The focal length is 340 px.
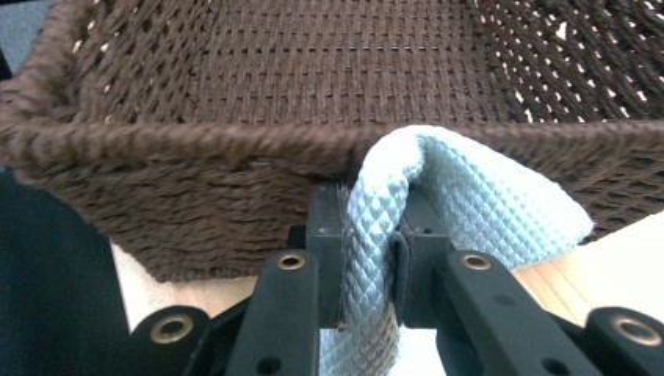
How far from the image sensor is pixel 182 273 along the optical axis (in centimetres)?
17.8

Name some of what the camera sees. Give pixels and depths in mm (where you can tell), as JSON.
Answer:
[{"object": "brown wicker basket", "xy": [194, 141], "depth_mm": 102}, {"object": "light-blue cloth", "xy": [437, 204]}]

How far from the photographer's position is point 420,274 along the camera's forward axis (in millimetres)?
76

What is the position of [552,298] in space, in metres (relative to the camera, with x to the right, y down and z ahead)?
(0.129, 0.065, 0.198)

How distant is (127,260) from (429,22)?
0.313 m

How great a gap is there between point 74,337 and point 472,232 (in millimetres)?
279

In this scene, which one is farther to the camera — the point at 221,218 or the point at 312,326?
the point at 221,218

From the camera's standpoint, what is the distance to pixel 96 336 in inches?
9.76

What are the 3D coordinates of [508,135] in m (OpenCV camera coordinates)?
(0.048, -0.014, 0.093)

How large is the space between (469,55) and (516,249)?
0.256m

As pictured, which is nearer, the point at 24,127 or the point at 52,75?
the point at 24,127

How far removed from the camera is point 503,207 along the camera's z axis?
8.8cm

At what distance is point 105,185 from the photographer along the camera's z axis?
113 mm

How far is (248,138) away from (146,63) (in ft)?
0.436

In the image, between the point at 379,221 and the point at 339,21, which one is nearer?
the point at 379,221

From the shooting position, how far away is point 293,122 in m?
0.250

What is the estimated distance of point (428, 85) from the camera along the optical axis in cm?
27.7

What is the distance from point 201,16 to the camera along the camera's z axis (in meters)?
0.281
